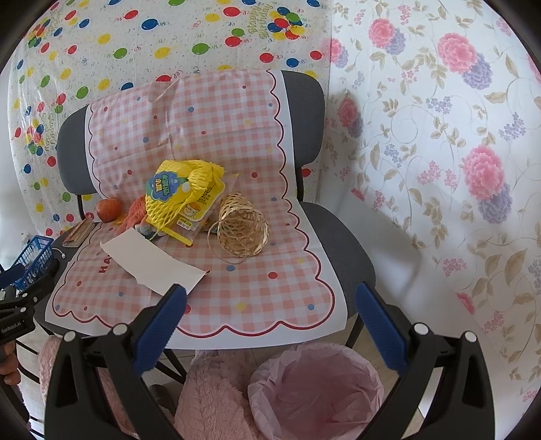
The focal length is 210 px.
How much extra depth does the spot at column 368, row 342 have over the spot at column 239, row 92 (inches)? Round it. About 9 inches further away.
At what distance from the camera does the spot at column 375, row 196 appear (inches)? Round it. It's 23 inches away.
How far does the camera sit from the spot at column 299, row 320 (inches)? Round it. The depth is 11 inches.
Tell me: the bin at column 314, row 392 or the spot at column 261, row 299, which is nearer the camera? The spot at column 261, row 299 is in front.
